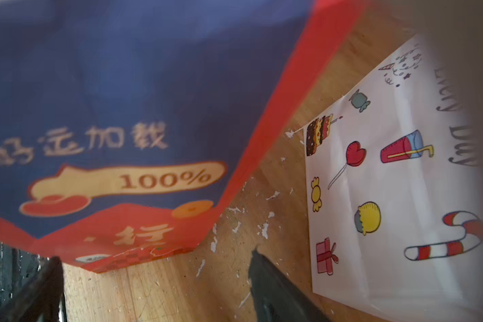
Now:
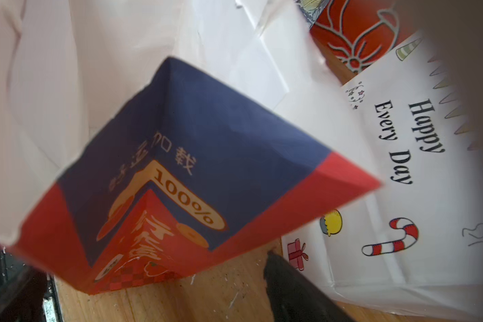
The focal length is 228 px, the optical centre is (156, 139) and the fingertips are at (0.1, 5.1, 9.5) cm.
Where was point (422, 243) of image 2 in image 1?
out of view
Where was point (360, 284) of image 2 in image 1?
[401, 296]
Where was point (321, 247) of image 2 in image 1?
[354, 248]
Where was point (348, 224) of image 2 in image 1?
[388, 219]
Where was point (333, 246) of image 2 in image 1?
[368, 248]
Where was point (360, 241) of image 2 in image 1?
[402, 241]
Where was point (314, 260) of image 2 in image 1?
[345, 263]
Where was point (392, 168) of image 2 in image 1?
[452, 146]
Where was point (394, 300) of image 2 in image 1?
[450, 321]
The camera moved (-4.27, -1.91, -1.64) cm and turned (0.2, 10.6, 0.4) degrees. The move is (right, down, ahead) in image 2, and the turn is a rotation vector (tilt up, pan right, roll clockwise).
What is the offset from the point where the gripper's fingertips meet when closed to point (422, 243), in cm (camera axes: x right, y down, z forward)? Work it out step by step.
Match in image 1: out of view, so can't triangulate
Depth by eye ≈ 16.1 cm
Right of the camera ≈ 18.8 cm
Down from the camera ≈ 6.9 cm
Offset = (right, down, depth) - fingertips = (18.8, 6.9, 16.1) - (0.1, 5.1, 9.5) = (18.7, 1.8, 6.6) cm
Is that point where the fingertips would close? no
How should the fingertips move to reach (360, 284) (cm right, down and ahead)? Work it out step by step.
Match in image 1: (401, 296)
Lens distortion: small
Corrected for the turn = (401, 296) rotated by (-0.2, -10.6, -0.4) degrees = (326, 272)
Parallax in x = 326 - 360 = -34 px
Pixels from centre = 326 - 156 = 170 px
Depth = (focal length × move right - pixels from centre × move ahead) / parallax = (228 × (-4.27) - 170 × (-1.64)) / (-34) = (-973.56 - (-278.8)) / (-34) = -694.76 / (-34) = 20.4 cm
Right of the camera ≈ 18.3 cm
Down from the camera ≈ 12.1 cm
Offset = (right, down, depth) - fingertips = (18.3, 12.1, 20.4) - (0.1, 5.1, 9.5) = (18.2, 7.0, 10.9) cm
Is that point where the fingertips would close? no
